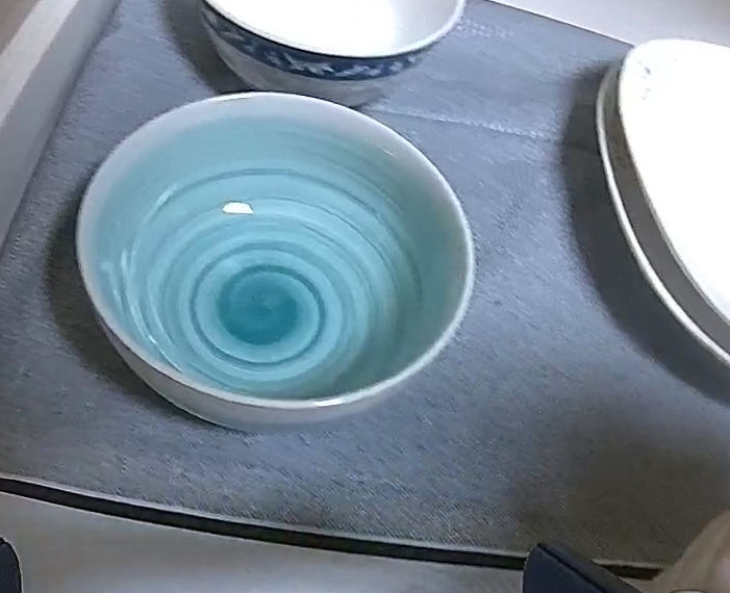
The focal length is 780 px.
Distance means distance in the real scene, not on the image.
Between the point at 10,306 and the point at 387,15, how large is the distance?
220mm

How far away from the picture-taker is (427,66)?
37.7cm

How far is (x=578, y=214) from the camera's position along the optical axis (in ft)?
1.14

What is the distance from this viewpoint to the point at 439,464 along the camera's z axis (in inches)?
10.54

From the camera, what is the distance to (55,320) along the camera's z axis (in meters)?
0.26

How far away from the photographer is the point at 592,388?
0.30 m

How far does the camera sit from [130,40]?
331mm

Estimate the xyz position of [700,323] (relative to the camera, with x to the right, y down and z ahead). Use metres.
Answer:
(0.132, 0.008, 0.284)

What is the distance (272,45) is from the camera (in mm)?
292

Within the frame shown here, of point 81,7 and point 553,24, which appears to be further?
point 553,24

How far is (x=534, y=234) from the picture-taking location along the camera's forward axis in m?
0.33

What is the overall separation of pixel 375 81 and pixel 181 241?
11.0cm

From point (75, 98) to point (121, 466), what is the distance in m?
0.16

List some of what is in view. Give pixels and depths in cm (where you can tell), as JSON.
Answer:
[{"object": "teal spiral bowl", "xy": [273, 257], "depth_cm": 28.9}, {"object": "grey mat", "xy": [507, 434], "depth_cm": 27.9}, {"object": "blue band", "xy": [306, 59]}]

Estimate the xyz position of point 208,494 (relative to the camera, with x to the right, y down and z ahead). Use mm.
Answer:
(-50, 64, 242)

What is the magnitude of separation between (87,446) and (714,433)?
24.5 centimetres
